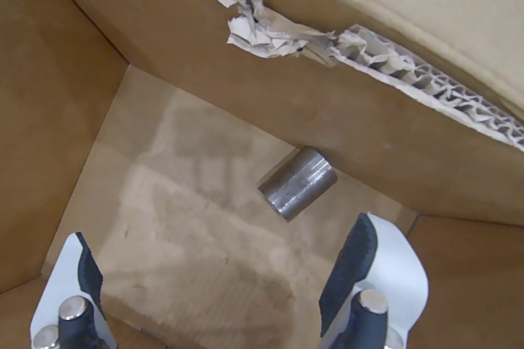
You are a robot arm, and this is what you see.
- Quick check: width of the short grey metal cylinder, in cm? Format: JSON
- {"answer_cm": 5.6}
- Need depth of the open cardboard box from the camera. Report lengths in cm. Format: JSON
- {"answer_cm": 16.2}
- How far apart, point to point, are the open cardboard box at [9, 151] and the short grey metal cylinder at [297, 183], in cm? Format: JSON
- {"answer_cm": 19.4}
